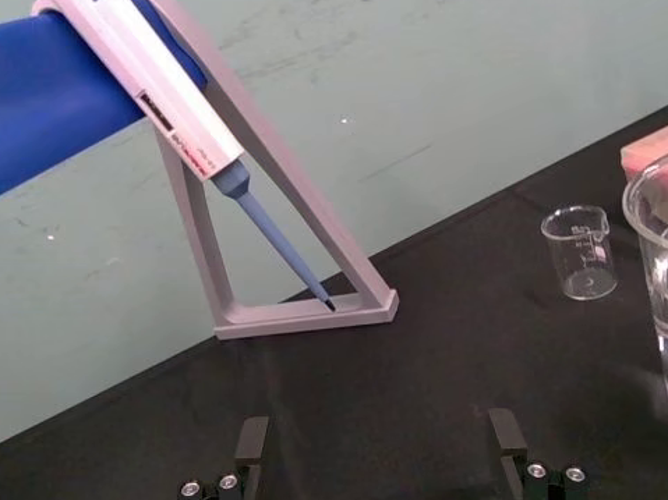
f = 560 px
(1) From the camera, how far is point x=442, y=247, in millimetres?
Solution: 433 millimetres
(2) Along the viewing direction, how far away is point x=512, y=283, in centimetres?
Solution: 36.8 centimetres
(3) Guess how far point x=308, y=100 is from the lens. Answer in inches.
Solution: 27.4 inches
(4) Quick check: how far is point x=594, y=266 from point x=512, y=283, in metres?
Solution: 0.060 metres
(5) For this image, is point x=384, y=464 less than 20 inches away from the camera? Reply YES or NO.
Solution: YES
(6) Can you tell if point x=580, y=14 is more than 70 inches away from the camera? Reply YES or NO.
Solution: NO
